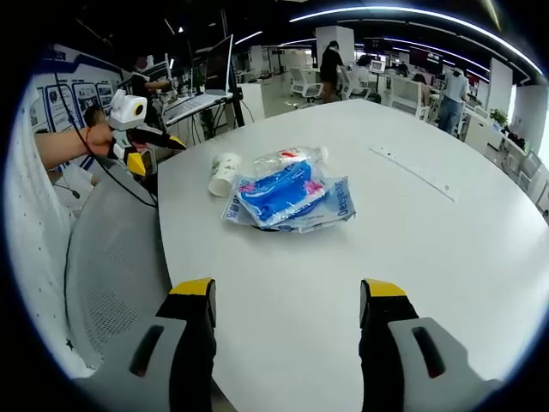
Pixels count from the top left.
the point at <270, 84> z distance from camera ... 448.5 cm
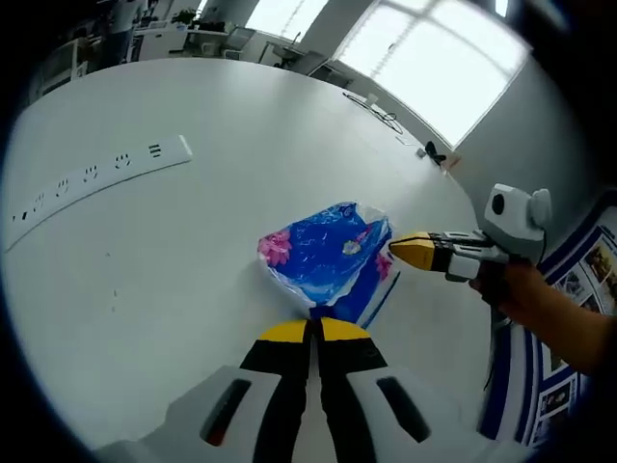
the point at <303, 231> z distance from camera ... 15.5 cm
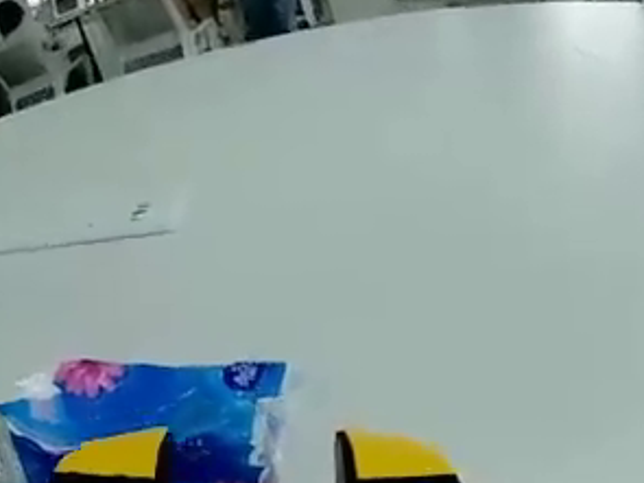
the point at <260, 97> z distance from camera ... 54.0 cm
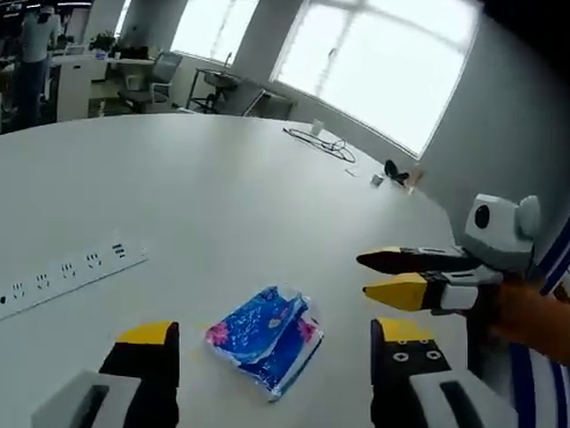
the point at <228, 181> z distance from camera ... 55.1 cm
